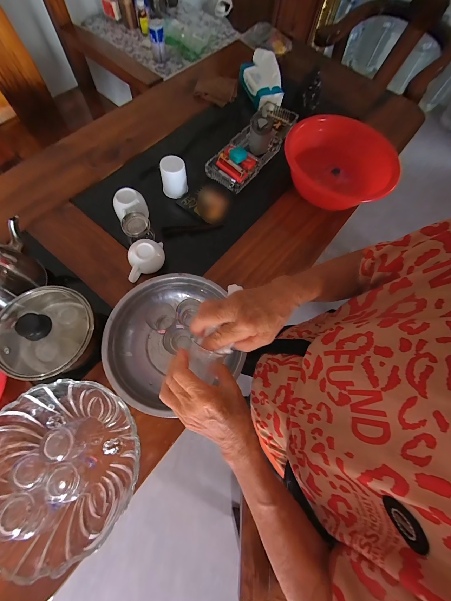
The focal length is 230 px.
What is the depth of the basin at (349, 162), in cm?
66.0
